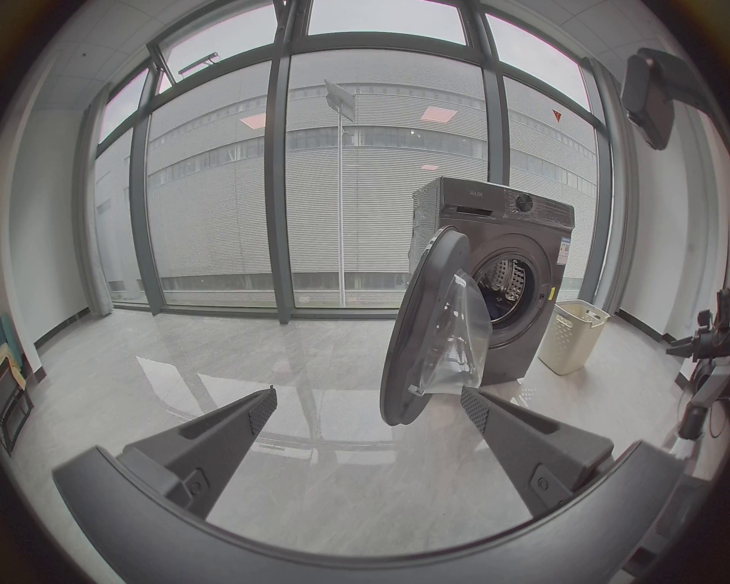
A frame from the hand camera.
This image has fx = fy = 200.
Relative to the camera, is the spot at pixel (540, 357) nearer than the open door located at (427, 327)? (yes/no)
no
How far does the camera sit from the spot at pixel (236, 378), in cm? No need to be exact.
82 cm
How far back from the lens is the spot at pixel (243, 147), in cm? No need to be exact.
102 cm
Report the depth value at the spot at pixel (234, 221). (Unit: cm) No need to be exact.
121 cm
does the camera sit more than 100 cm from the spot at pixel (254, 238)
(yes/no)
yes
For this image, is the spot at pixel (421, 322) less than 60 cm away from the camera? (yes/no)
yes
